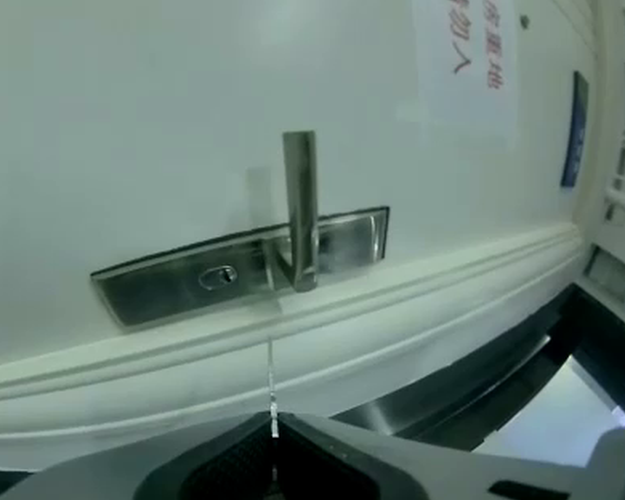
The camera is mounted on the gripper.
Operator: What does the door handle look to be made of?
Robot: It looks like it is made of shiny metal.
Operator: Camera-to-lock plate at 231,270 range in inches? Roughly is fine. Tell me briefly.
Robot: Approximately 9 in.
Operator: distance from the lock plate at 231,270 to point 338,399 in inches? Roughly is fine. Tell me briefly.
Robot: Just about 12 in.
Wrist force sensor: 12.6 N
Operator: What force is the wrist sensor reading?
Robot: The wrist force sensor reads 12.6 N.
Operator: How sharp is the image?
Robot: Somewhat soft and blurry
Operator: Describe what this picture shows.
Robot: A gripper is in front of a pale door with a metal lever handle and lock plate, and a paper sign with red Chinese characters is stuck on the door.
